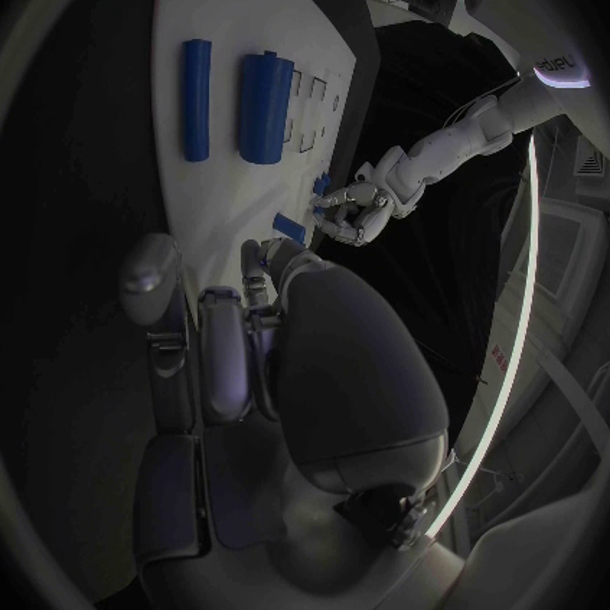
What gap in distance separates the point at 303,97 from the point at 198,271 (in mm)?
158

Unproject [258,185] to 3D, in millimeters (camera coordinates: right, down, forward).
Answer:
(-44, -91, 167)

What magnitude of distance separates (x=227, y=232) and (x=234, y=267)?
1.38 inches

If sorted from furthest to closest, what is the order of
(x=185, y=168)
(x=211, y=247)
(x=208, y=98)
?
(x=211, y=247) > (x=185, y=168) > (x=208, y=98)

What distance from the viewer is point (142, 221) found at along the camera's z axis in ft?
0.252

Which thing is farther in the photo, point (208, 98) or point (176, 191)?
point (176, 191)

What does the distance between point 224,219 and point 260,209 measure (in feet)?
0.161

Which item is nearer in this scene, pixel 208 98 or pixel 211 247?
pixel 208 98

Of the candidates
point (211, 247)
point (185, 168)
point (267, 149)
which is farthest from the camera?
point (211, 247)

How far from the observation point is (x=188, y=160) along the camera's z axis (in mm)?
77

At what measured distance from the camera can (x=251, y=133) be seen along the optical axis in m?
0.103

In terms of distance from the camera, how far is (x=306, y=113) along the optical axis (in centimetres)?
15.6

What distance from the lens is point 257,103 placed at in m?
0.091

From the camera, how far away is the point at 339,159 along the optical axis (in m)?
0.456

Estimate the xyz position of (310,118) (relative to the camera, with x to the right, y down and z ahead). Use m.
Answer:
(0.007, -0.158, 0.169)

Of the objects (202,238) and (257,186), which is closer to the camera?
(202,238)

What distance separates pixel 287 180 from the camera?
22.0 cm

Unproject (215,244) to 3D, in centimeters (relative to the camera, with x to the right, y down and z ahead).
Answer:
(-7.1, -3.8, 14.2)

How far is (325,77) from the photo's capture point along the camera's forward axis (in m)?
0.174

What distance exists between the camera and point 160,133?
0.061 meters

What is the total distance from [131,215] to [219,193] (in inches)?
2.59

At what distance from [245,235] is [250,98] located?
10.2 cm

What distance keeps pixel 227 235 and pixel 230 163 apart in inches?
1.96
